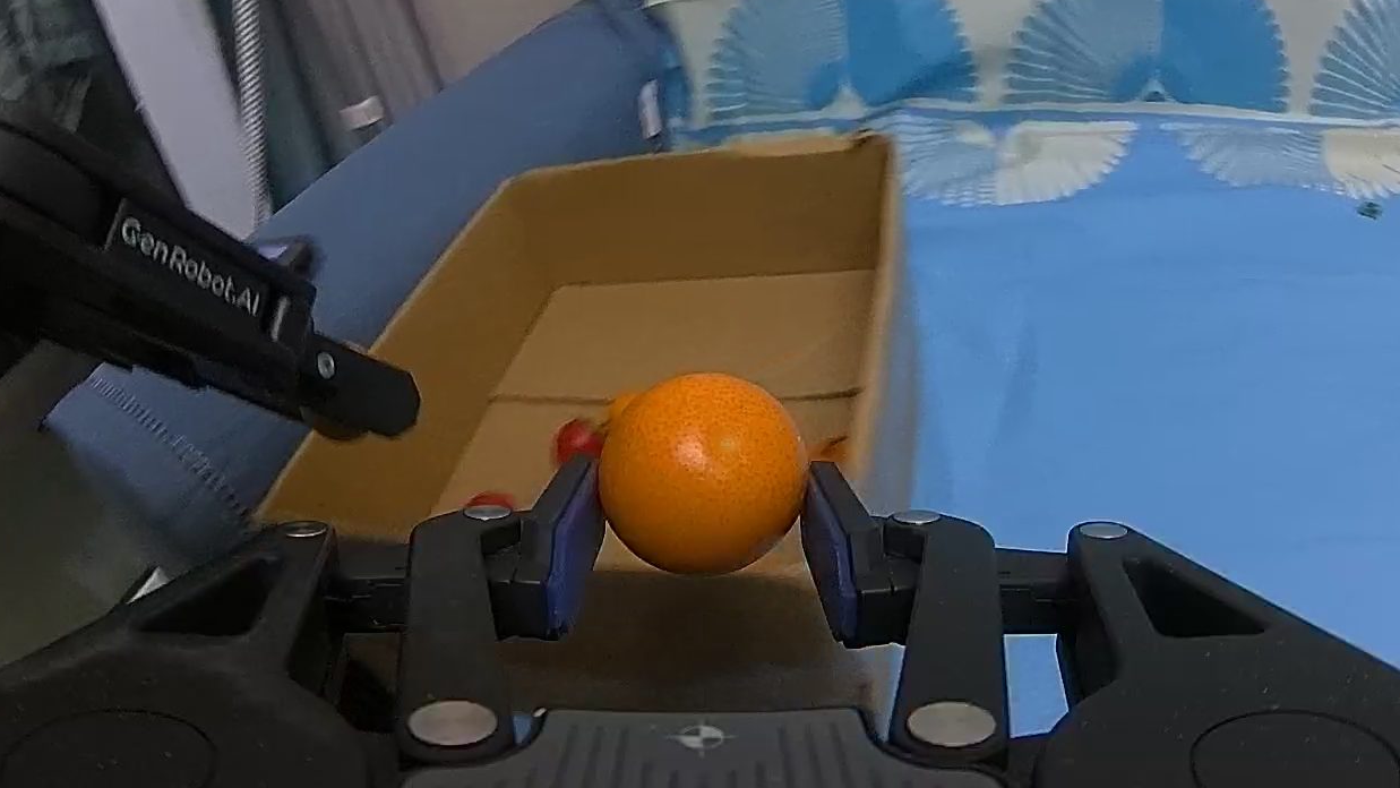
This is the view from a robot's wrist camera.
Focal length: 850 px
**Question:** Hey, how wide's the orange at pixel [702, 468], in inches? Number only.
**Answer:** 1.3

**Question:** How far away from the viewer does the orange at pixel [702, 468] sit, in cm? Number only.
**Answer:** 12.9

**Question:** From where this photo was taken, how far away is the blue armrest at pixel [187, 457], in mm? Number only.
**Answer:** 403

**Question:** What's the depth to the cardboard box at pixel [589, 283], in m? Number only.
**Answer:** 0.659

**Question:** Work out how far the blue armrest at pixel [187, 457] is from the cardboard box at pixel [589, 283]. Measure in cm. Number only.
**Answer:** 33.8

